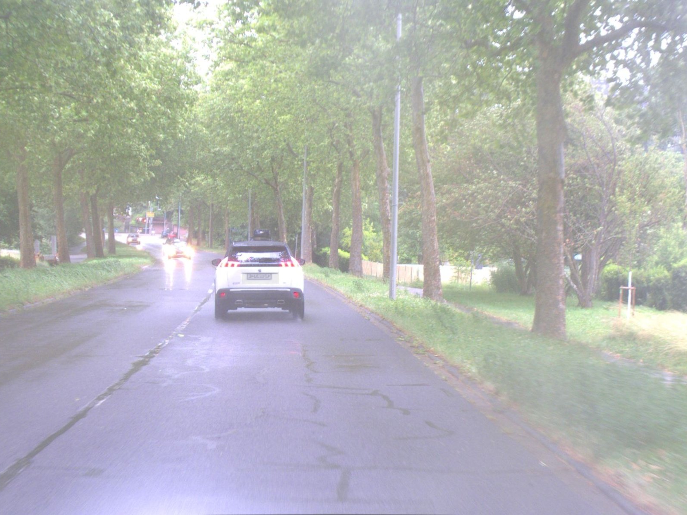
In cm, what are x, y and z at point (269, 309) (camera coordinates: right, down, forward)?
(-139, 97, 2743)

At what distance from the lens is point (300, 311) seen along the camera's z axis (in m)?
28.1

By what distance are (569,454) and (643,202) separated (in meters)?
47.8

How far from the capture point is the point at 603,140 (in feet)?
205

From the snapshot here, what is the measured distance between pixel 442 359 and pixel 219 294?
838 centimetres

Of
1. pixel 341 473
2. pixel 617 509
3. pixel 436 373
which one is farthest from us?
pixel 436 373

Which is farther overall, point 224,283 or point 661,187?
point 661,187

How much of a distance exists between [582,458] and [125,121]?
42.5 metres

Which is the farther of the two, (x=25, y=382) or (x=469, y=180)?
(x=469, y=180)

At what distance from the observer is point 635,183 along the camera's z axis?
6632 cm

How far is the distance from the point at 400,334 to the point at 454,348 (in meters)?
5.64

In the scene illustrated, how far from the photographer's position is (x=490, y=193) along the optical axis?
205 ft

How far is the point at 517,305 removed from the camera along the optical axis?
7017 cm

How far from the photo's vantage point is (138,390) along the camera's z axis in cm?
1553

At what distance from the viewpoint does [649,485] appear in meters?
9.02

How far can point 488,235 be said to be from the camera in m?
73.3

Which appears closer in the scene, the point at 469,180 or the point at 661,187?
the point at 661,187

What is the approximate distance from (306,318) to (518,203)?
35357mm

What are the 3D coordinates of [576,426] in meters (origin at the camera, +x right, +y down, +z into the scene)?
(1.81, 1.30, 11.47)

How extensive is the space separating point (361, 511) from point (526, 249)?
204 feet

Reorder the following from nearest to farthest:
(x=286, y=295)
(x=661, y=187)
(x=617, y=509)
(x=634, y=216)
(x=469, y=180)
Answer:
(x=617, y=509)
(x=286, y=295)
(x=634, y=216)
(x=661, y=187)
(x=469, y=180)

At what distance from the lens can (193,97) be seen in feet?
196

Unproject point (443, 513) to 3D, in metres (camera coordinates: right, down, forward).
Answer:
(0.59, 1.48, 8.60)
